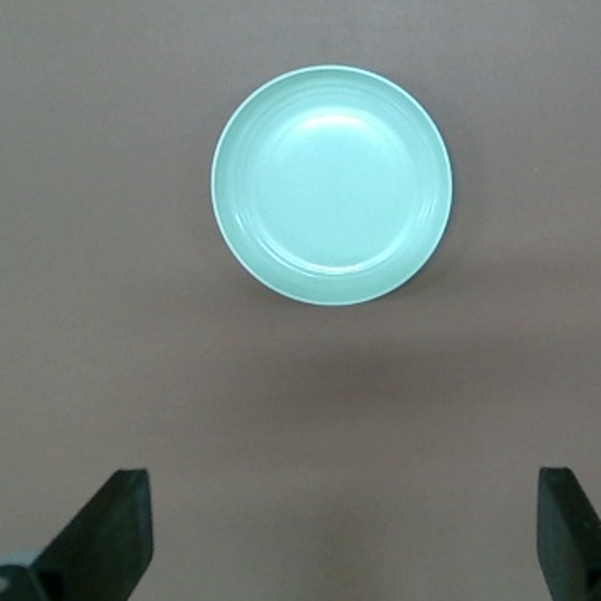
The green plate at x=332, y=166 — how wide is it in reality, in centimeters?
19.5
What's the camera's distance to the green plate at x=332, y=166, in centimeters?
55.2
